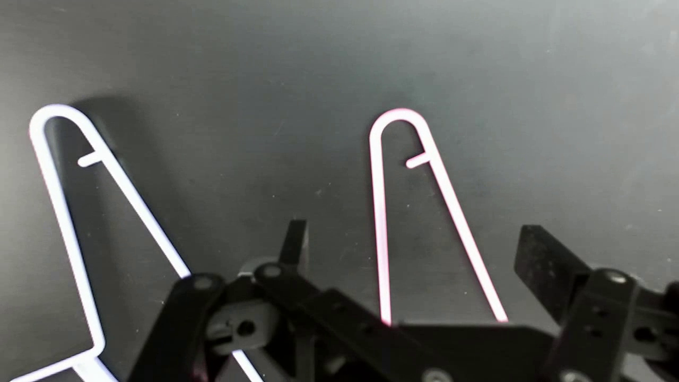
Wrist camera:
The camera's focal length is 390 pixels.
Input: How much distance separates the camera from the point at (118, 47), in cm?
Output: It's about 23.5 centimeters away.
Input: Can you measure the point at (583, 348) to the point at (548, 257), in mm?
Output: Somewhere around 64 millimeters.
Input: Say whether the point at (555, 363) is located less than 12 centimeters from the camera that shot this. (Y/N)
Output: Y
